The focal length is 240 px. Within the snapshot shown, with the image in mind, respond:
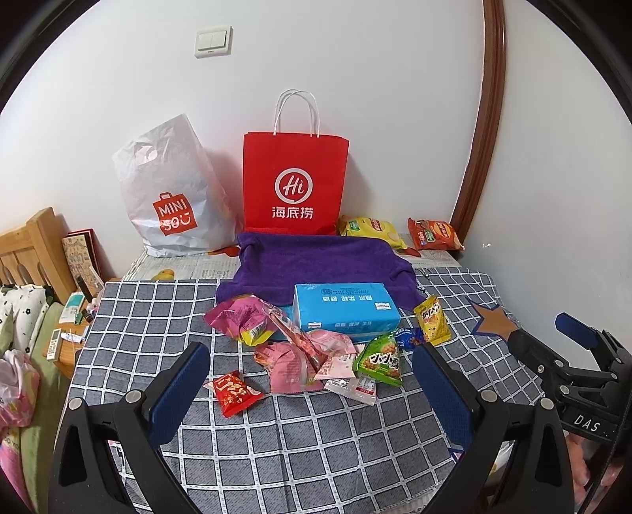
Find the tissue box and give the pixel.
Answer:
(345, 307)

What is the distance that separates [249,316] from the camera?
0.334 metres

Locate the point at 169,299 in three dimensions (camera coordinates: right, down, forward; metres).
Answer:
(-0.261, 0.045, 0.393)

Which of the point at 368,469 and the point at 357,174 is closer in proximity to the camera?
the point at 368,469

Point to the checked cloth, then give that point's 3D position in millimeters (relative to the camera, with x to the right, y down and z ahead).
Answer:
[316,435], at (6, 189, 242)

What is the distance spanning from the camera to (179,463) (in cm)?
18.4

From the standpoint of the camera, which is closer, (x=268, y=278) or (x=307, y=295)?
(x=307, y=295)

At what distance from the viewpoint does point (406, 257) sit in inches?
24.46

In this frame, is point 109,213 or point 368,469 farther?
point 109,213

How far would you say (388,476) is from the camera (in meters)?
0.201

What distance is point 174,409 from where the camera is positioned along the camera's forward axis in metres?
0.067

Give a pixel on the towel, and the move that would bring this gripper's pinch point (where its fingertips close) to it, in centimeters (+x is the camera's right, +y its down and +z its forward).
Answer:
(316, 261), offset (1.1, -6.5, 41.7)

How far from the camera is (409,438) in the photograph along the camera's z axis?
0.242 meters

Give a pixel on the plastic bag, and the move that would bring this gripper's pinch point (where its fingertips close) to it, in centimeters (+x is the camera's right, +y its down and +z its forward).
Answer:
(170, 190), offset (-29.1, -20.9, 28.8)

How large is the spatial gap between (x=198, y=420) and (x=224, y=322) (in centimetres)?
14.4

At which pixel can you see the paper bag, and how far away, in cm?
(294, 182), 51.6 cm

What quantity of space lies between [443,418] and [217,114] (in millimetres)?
653

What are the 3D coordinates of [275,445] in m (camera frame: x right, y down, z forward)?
(-0.040, 0.194, 0.225)

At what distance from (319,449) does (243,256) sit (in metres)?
0.384

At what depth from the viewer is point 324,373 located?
29.6 cm

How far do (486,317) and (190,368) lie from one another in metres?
0.565

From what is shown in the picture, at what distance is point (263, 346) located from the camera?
29.5 cm
